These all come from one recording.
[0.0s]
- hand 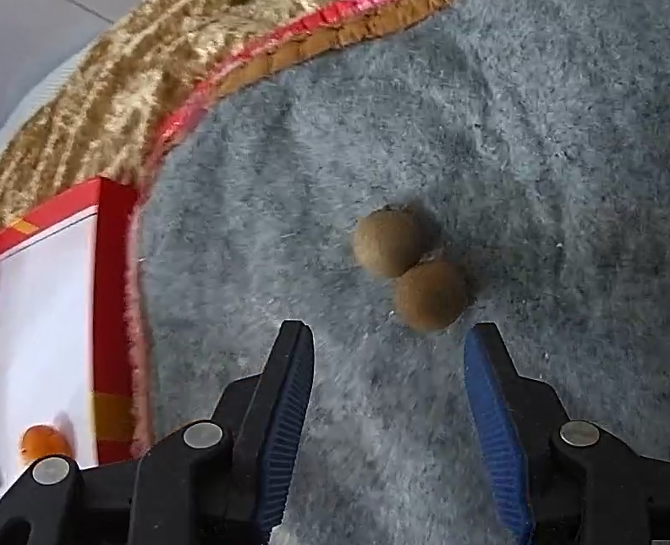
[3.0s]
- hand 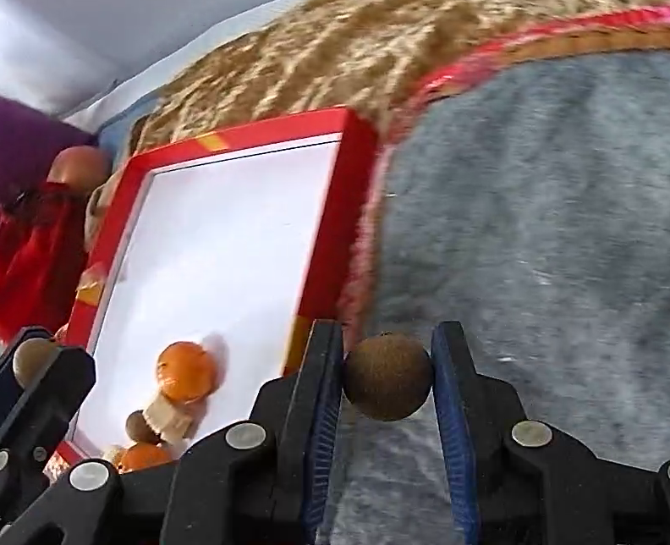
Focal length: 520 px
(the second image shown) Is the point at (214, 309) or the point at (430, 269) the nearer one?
the point at (430, 269)
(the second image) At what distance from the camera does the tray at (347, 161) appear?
about 26.1 cm
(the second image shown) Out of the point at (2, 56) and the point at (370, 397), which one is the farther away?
the point at (2, 56)
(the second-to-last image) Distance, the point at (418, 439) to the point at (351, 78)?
about 12.6 cm
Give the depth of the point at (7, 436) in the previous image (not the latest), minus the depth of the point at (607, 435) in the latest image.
19.7 cm
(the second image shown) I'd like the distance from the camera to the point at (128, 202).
about 43.4 cm
